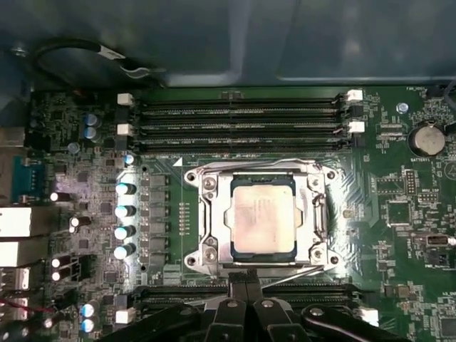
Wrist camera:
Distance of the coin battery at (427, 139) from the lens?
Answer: 187 millimeters.
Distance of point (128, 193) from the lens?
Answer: 187 millimeters.
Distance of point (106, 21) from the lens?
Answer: 130 millimeters.
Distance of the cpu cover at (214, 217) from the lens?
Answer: 183 millimeters.
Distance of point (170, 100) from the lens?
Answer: 196 millimeters.
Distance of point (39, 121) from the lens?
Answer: 194 millimeters.
